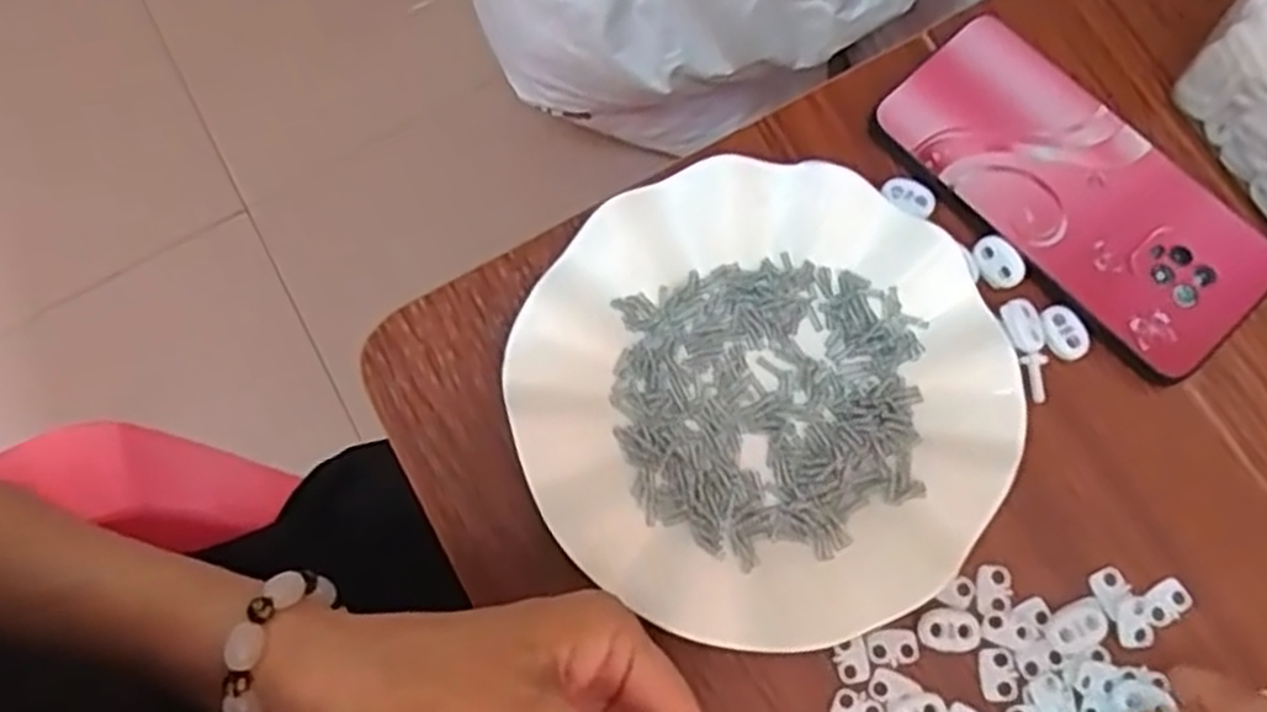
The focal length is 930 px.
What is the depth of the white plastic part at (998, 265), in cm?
38.0
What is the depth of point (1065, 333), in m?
0.373
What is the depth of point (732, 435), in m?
0.347
